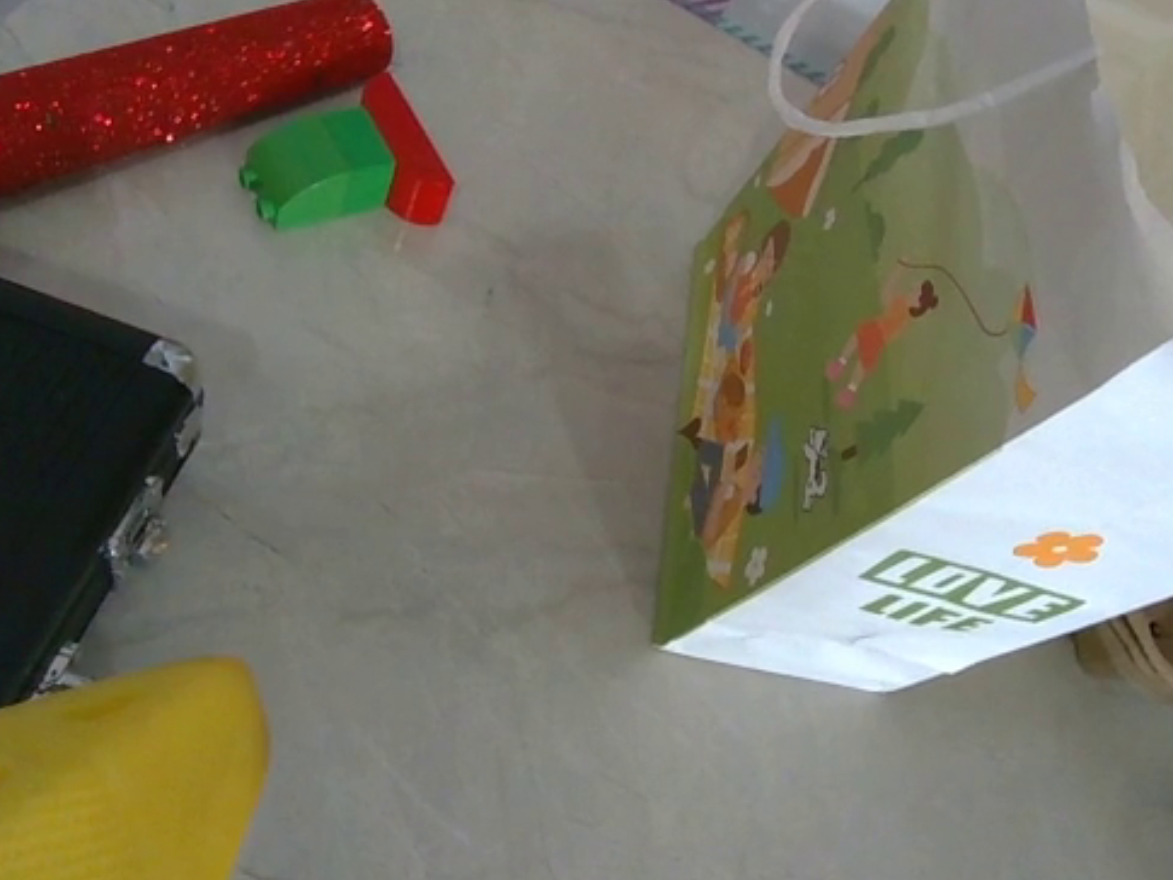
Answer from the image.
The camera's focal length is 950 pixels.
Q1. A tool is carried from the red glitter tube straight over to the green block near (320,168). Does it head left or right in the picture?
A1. right

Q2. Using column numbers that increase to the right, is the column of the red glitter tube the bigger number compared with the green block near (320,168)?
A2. no

